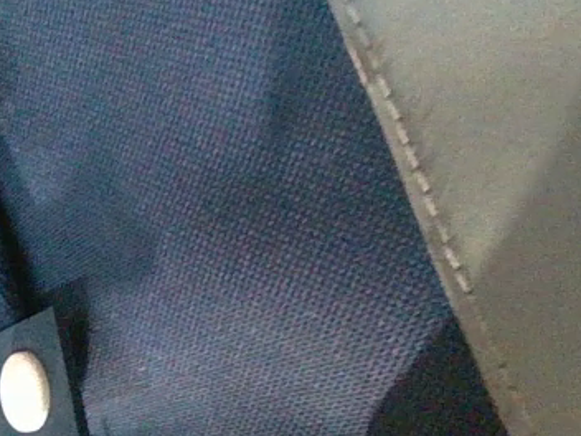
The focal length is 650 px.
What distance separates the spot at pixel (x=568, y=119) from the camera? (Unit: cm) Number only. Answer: 8.1
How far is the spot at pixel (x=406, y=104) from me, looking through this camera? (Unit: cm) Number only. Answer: 8.5
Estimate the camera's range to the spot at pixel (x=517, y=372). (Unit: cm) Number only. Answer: 8.2
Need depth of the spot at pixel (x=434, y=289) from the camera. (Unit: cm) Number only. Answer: 8.5
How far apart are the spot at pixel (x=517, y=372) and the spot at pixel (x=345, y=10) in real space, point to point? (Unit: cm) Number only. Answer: 5.0
